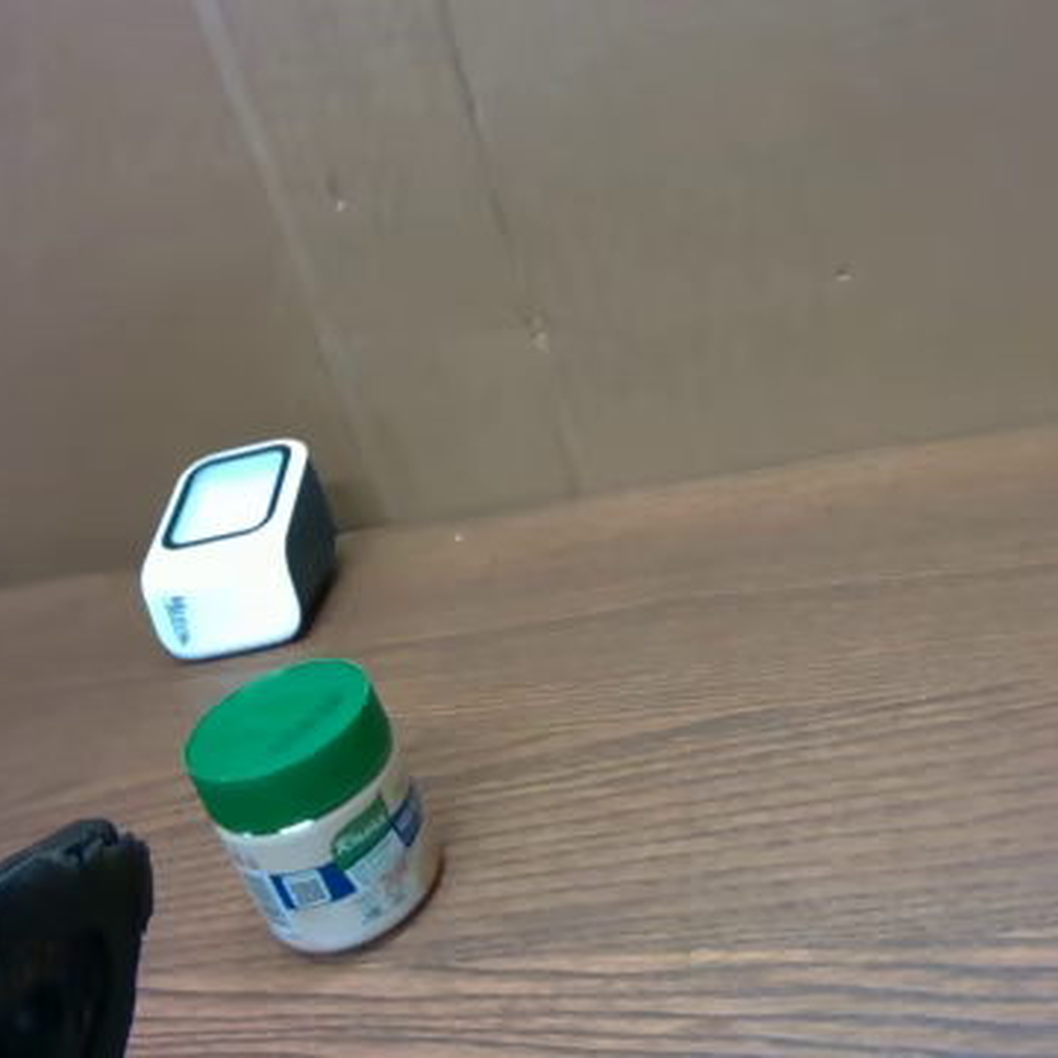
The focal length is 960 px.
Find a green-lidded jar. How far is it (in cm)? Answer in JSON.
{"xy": [295, 762], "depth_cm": 30.2}
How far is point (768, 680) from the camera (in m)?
0.42
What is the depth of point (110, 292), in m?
0.64
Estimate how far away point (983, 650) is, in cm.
40.6
